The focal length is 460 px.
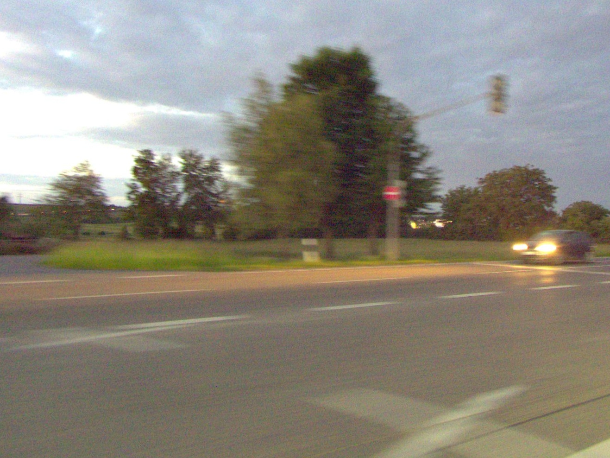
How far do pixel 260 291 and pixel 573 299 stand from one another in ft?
20.7

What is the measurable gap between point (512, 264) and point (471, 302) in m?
10.6

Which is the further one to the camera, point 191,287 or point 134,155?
point 134,155

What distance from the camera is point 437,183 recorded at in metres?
23.5

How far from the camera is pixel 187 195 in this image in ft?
238

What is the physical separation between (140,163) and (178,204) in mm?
7974

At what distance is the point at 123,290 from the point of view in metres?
10.3

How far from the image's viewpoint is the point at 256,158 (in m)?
20.9

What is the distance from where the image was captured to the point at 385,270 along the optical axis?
14924 millimetres

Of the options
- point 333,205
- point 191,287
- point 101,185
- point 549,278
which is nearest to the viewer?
point 191,287

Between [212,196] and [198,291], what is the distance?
6372cm

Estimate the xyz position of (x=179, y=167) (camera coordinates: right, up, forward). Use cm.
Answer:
(-1992, 949, 7442)

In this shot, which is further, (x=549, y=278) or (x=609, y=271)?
(x=609, y=271)

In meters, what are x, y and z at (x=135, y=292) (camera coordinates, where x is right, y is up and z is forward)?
(-3.51, -1.26, 9.84)

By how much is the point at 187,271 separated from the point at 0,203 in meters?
33.4

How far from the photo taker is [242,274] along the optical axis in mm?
13891

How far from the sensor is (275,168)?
2243cm

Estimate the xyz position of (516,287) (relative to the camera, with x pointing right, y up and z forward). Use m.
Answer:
(4.94, -1.30, 10.37)

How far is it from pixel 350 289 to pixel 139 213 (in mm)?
67012

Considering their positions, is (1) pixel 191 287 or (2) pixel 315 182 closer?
(1) pixel 191 287

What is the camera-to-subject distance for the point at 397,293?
9.49 meters

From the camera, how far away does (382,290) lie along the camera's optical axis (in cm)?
1002

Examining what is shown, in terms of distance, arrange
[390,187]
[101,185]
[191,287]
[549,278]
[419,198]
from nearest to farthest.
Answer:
1. [191,287]
2. [549,278]
3. [390,187]
4. [419,198]
5. [101,185]
